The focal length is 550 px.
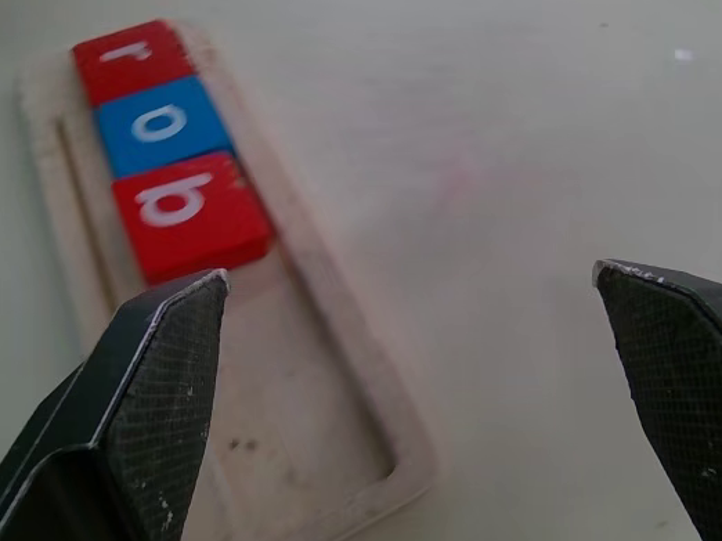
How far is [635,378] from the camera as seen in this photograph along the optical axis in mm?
90

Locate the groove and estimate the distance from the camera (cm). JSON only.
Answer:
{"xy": [285, 390], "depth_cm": 12.0}

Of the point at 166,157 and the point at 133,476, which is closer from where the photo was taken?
the point at 133,476

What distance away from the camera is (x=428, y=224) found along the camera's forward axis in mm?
145

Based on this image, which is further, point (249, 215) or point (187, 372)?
point (249, 215)

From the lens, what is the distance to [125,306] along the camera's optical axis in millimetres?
77

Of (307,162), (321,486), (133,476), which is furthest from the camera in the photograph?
(307,162)

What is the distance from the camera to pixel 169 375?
72mm

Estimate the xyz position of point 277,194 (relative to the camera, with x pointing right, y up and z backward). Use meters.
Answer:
(-0.022, 0.020, -0.143)

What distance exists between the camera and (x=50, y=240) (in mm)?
144

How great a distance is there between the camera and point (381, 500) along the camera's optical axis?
4.26 inches

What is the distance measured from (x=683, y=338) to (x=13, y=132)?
182 millimetres

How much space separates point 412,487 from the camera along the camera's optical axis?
0.109 meters

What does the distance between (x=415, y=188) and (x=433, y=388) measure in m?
0.057

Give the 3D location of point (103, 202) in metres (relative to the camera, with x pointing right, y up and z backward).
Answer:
(-0.069, 0.018, -0.144)

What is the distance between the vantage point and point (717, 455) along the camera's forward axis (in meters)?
0.069

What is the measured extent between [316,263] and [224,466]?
0.050 metres
